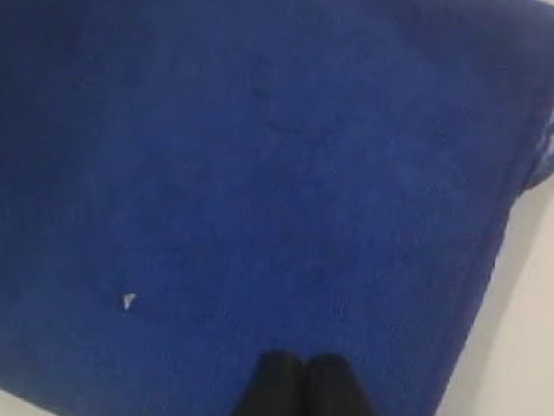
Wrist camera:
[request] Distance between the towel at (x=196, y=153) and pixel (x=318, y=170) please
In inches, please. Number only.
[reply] 1.6
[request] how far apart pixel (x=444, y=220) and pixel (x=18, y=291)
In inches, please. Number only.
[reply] 5.3
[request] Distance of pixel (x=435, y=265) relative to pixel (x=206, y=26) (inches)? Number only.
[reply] 4.2
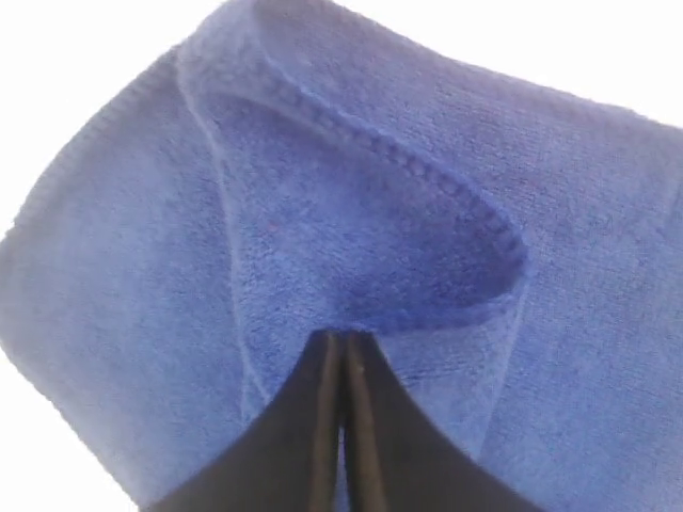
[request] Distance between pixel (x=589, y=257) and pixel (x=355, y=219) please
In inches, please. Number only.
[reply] 2.5
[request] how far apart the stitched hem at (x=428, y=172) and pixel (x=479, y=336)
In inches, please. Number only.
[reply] 1.9
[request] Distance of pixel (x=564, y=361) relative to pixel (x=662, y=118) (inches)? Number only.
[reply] 2.7
